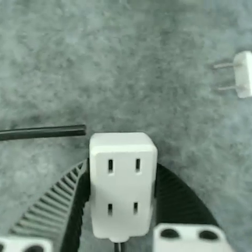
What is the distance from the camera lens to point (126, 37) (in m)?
0.126

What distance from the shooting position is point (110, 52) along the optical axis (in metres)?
0.125

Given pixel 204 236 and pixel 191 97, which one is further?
pixel 191 97

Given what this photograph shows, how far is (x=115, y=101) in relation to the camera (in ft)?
0.417

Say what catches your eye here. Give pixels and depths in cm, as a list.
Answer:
- white outlet block (122, 191): 10.3 cm

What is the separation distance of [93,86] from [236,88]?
3.18 inches

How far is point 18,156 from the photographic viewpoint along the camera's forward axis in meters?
0.120

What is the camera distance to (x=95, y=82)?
4.91 inches

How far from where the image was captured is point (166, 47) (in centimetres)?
13.1

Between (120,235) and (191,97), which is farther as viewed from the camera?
(191,97)

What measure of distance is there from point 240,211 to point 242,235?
0.050ft

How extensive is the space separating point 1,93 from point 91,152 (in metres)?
0.058

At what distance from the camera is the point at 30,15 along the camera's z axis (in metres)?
0.117

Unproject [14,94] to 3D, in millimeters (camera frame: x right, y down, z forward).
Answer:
(-56, -16, 118)

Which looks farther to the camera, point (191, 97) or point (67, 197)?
point (191, 97)

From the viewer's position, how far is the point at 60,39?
0.395 feet

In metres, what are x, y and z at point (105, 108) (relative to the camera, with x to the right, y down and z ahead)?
(-0.011, -0.009, 0.126)

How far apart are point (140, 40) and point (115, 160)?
6.8 centimetres
